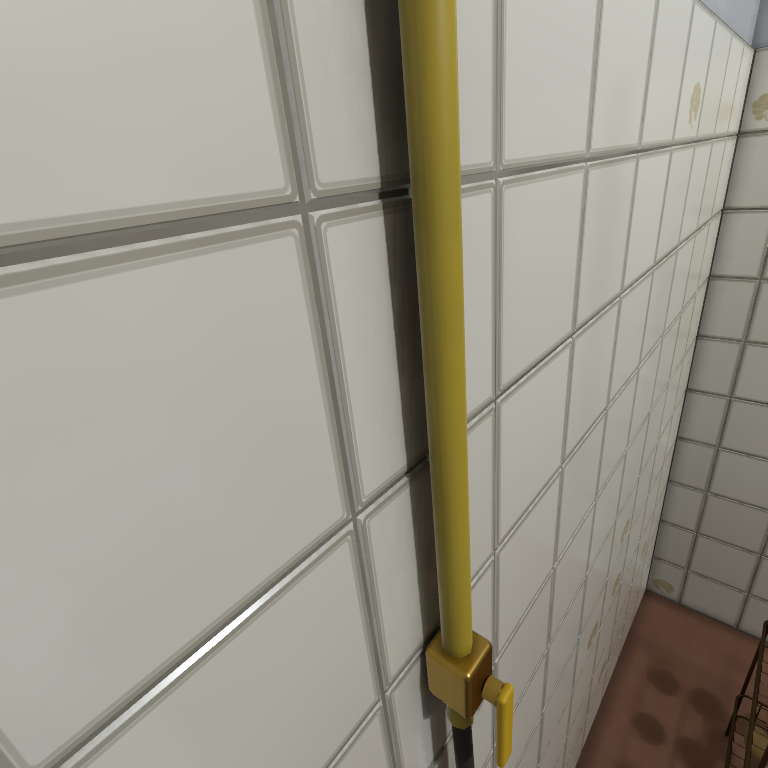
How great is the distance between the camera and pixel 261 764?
223 millimetres

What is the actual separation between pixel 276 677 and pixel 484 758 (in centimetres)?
43.7

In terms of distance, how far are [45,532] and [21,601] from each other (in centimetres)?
2.0

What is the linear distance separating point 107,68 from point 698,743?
1676 millimetres

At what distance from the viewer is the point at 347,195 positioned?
190 millimetres

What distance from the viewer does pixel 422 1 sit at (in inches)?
6.48

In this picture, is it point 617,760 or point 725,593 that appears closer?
point 617,760

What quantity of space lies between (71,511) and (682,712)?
5.370 feet

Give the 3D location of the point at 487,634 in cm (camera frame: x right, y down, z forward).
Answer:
(9.8, 23.6, 43.3)

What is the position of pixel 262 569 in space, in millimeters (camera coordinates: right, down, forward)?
(-52, 79, 196)

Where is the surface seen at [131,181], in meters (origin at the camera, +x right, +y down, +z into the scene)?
(-0.070, -0.056, 0.128)

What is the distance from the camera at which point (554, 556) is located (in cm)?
55.9

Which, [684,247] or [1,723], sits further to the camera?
[684,247]

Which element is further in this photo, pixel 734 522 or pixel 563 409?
pixel 734 522

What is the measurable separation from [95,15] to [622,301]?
0.57m

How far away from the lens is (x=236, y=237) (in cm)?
15.5

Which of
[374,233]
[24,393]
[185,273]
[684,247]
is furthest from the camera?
[684,247]

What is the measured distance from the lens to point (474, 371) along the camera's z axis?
304 mm

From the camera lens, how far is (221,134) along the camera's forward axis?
5.67 inches

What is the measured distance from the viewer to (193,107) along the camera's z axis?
0.14m

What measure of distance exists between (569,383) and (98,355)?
42.9cm

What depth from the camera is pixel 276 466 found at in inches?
7.49

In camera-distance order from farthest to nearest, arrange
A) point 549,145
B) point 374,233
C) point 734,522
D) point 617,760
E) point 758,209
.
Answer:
point 734,522
point 617,760
point 758,209
point 549,145
point 374,233
